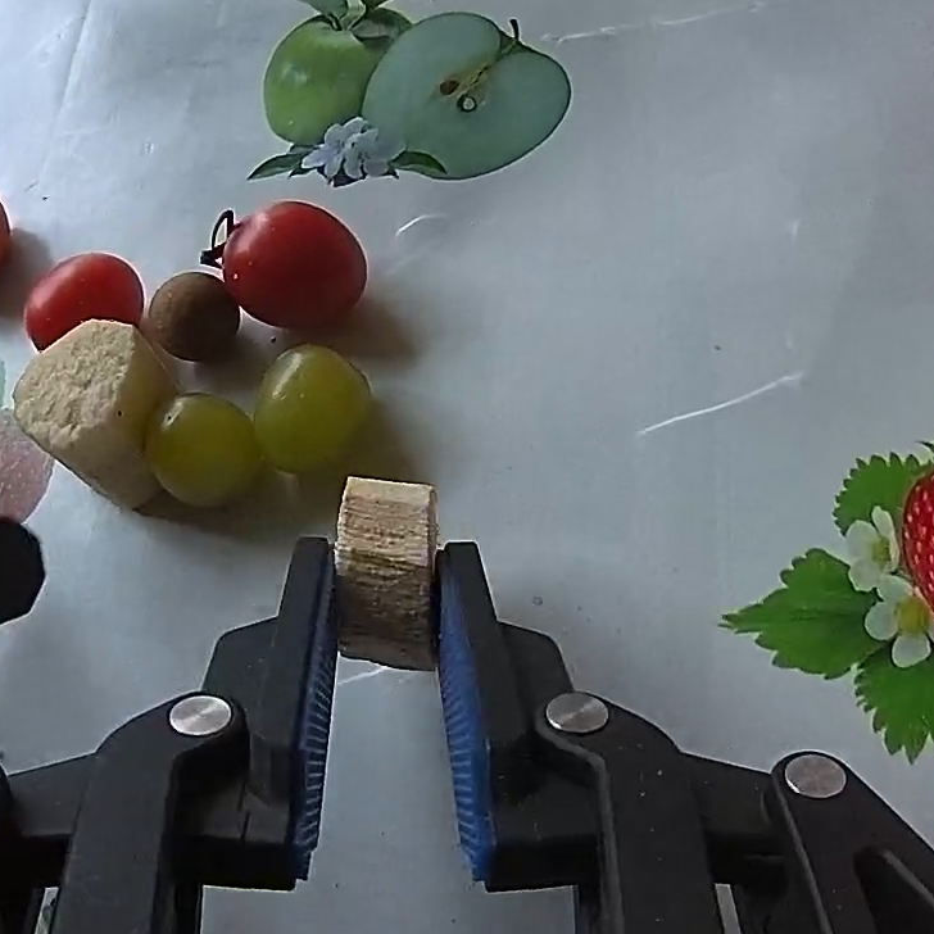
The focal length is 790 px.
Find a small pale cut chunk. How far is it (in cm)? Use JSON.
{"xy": [385, 566], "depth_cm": 11.4}
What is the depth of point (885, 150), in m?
0.165
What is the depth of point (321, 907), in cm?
11.7
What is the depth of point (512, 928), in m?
0.107
